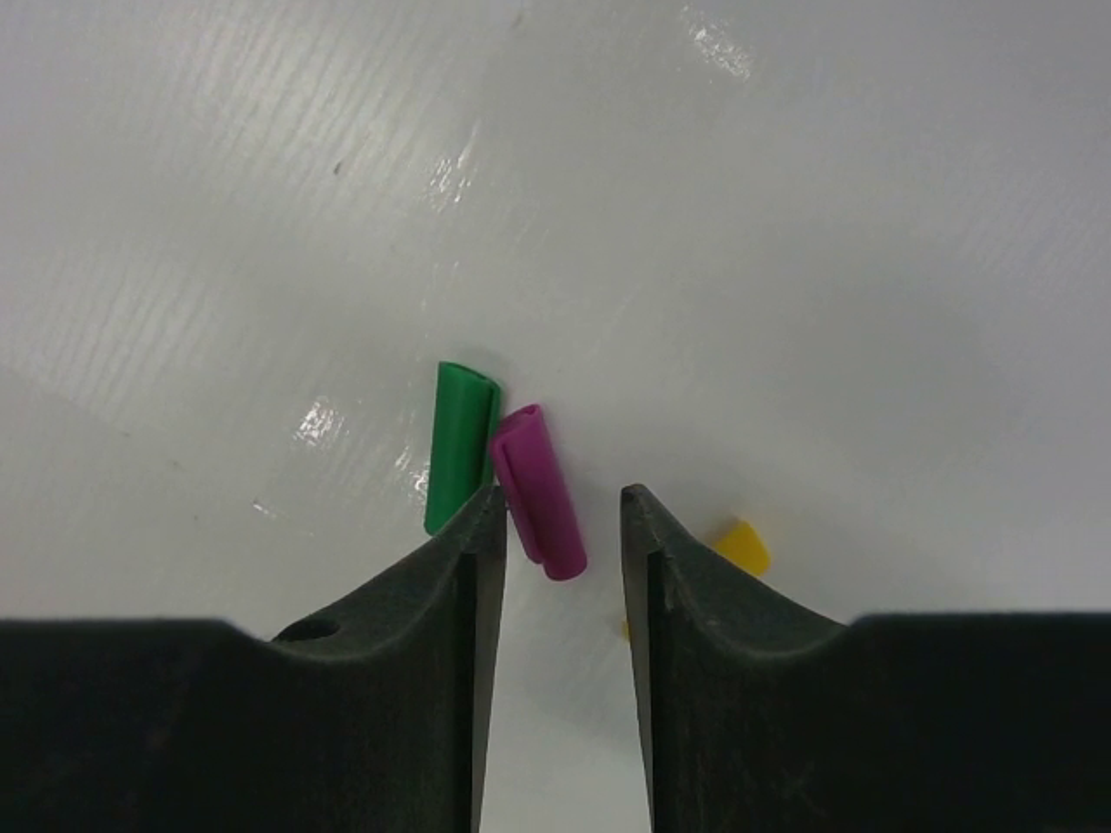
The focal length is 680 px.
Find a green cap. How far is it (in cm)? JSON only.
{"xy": [460, 443], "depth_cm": 15.5}
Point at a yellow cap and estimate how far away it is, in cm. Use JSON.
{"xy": [742, 547], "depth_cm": 16.2}
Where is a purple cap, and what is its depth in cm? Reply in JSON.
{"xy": [540, 491], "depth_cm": 16.0}
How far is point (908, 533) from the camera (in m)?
0.167
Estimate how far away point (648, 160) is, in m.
0.147
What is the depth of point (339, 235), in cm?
15.2
